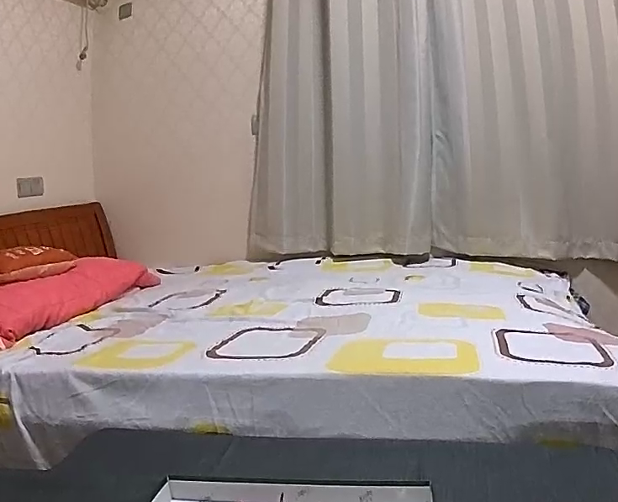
Question: Pick the farther one: the bed at (x=310, y=356) or the spot at pixel (x=57, y=73).
Answer: the spot at pixel (x=57, y=73)

Question: 1.2 metres: is the spot at pixel (x=527, y=414) farther than that from the camera? True or false?
Answer: false

Question: From the camera's point of view, is the spot at pixel (x=541, y=75) more than 0.92 metres away? True or false?
Answer: true

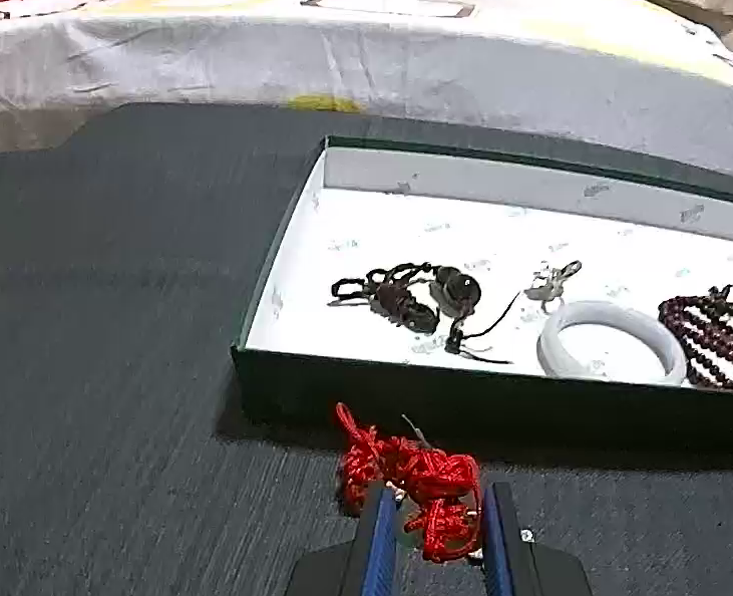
Question: Pick the farther one: the bed at (x=241, y=34) or the green tray at (x=582, y=412).
Answer: the bed

Question: 0.2 metres: is the spot at pixel (x=687, y=373) farther than that from the camera? True or false?
Answer: true

Question: From the camera's point of view, is the spot at pixel (x=44, y=529) more than 0.1 metres away? True or false?
Answer: true

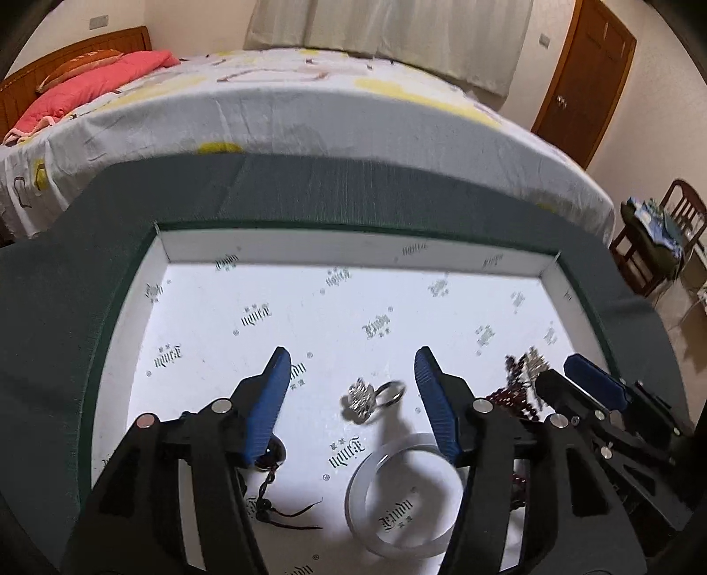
Question: Pick the farther one: the bed at (x=309, y=110) or the shallow box at (x=159, y=283).
Answer: the bed

Question: 0.14 metres: is the dark corded pendant at (x=269, y=460) farther than that from the camera? True or false?
Answer: false

Question: From the camera's point of view, is the spot at pixel (x=349, y=277) more than 0.1 metres away? True or false?
Answer: true

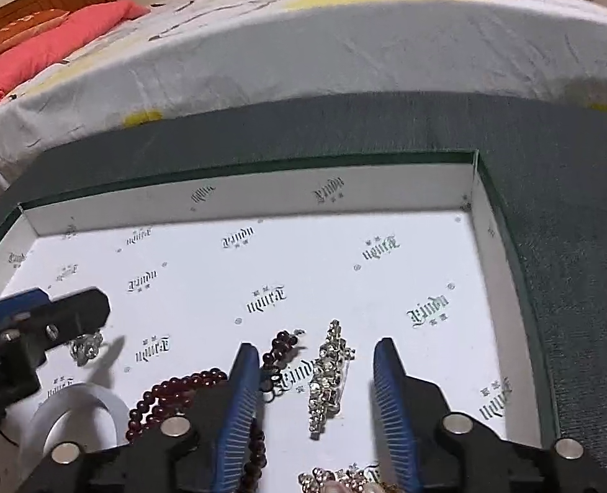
Question: Pick the farther one: the spot at pixel (x=409, y=255) or the shallow box at (x=491, y=239).
Answer: the spot at pixel (x=409, y=255)

Question: 0.17 metres: is the rhinestone brooch at (x=329, y=375) farther than that from the camera? True or false?
Answer: false

Question: From the camera's point of view, is the spot at pixel (x=174, y=392) more than 0.1 metres away? True or false?
Answer: true

